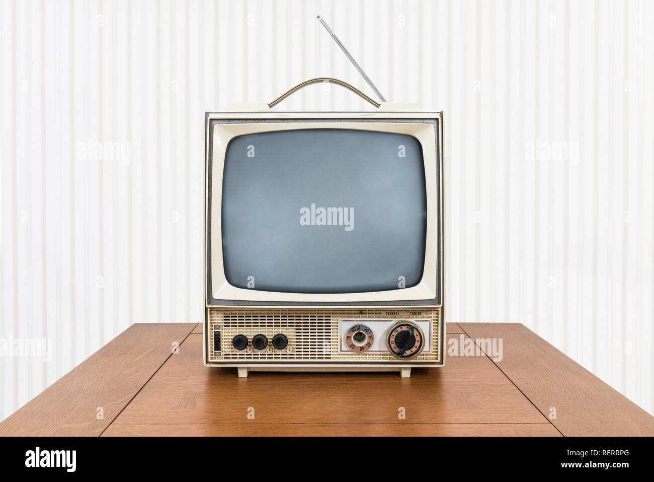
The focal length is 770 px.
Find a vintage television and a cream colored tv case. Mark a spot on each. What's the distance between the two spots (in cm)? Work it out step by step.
Vintage television: pixel (324, 237), depth ≈ 114.3 cm
Cream colored tv case: pixel (325, 314), depth ≈ 114.8 cm
Difference in the image plane ≈ 11.3 cm
Depth difference = 114.8 − 114.3 = 0.5 cm
Total distance = √(difference in the image plane² + depth difference²) = √(11.3² + 0.5²) = 11.3 cm
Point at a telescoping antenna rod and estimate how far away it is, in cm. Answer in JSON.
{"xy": [351, 58], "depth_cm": 127.4}
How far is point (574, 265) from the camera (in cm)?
172.4
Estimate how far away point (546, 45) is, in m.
1.688
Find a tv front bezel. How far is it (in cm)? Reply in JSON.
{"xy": [326, 120], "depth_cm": 114.5}
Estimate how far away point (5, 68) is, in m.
1.736
